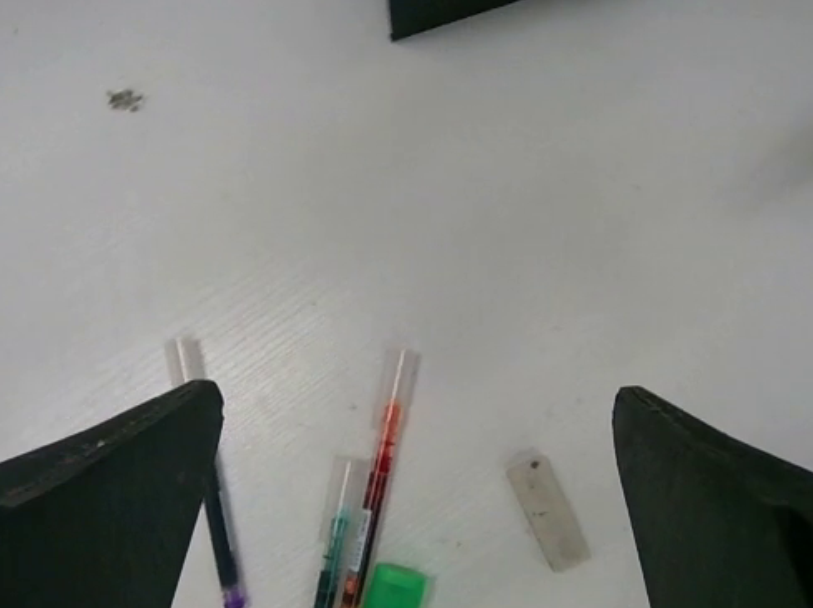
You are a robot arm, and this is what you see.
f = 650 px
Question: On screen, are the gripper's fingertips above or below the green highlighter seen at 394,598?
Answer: Above

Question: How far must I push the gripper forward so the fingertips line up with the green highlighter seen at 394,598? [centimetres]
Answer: Roughly 1.2 cm

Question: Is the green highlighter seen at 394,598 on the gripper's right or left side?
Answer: Left

